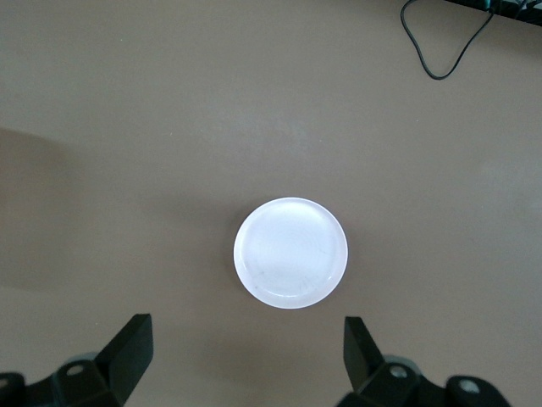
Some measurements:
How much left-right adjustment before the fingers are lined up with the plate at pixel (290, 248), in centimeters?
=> 4 centimeters to the right
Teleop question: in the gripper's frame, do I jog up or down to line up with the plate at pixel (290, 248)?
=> down
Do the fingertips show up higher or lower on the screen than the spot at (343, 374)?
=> higher
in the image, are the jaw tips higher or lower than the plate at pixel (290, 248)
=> lower
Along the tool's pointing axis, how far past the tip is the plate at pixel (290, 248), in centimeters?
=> 37 centimeters
